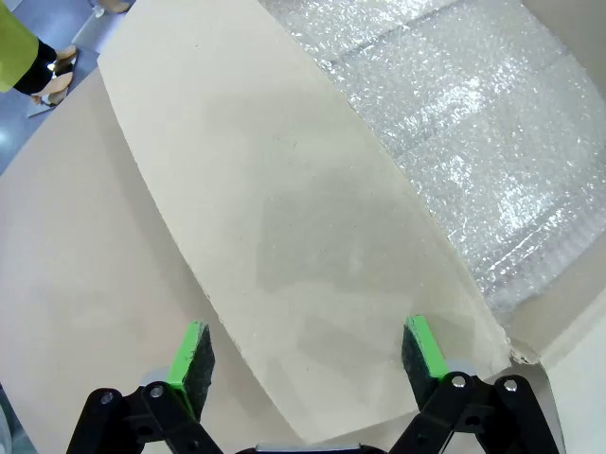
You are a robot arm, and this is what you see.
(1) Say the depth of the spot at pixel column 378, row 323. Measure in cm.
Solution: About 15.4 cm
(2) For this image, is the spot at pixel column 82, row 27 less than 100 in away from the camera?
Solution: Yes
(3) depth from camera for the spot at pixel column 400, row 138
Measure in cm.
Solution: About 23.6 cm
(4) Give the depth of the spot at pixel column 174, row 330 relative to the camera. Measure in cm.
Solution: About 24.8 cm
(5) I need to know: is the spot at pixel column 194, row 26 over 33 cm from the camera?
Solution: No
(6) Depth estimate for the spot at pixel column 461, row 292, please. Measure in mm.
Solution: About 137 mm
